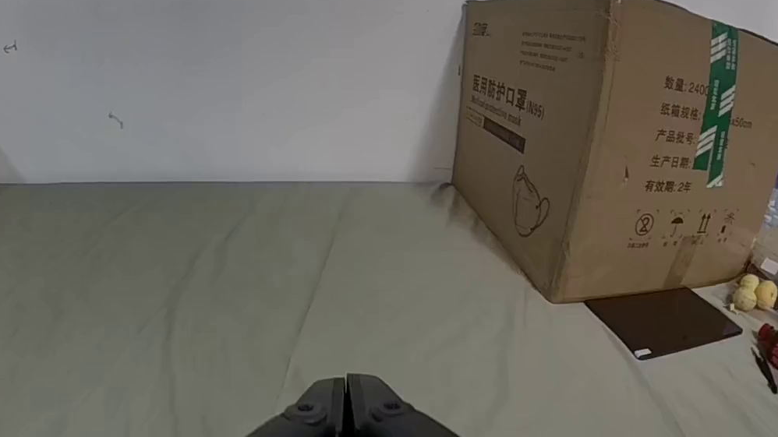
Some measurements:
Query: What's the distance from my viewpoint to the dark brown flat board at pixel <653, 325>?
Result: around 595 mm
